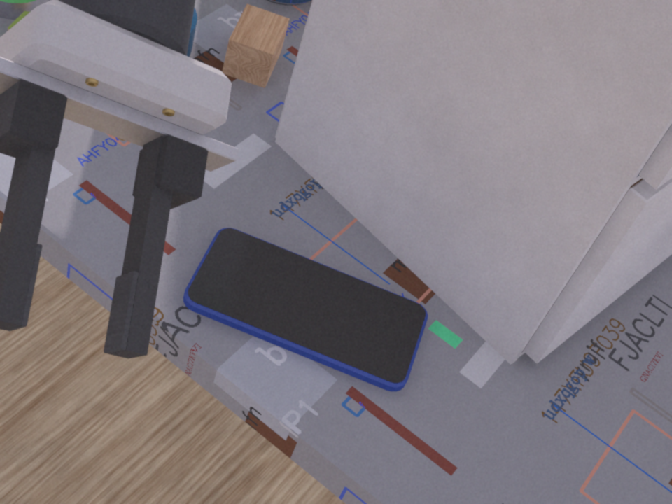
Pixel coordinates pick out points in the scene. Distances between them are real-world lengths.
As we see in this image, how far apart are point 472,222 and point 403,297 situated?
7.1 cm

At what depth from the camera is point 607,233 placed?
58.7 cm

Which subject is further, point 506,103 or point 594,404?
point 594,404

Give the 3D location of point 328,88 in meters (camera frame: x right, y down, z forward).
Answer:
(-0.005, -0.107, 0.690)

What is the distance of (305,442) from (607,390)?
0.209m

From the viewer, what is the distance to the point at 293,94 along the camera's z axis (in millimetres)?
719

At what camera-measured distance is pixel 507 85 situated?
1.909ft

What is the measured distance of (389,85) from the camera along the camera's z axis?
2.127 ft

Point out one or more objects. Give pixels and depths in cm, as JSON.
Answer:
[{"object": "phone", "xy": [307, 309], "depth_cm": 65.7}]

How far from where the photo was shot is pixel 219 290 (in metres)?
0.650

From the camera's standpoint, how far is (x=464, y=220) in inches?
25.66

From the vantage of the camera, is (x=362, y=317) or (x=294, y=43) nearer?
(x=362, y=317)

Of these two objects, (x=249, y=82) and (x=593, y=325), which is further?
(x=249, y=82)

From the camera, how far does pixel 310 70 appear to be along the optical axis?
69.6 centimetres

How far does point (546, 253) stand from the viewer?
614 millimetres

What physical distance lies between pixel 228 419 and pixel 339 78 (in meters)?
0.780

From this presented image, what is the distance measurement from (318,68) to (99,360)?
798 mm

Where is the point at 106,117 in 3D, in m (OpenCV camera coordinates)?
(-0.092, -0.054, 0.423)
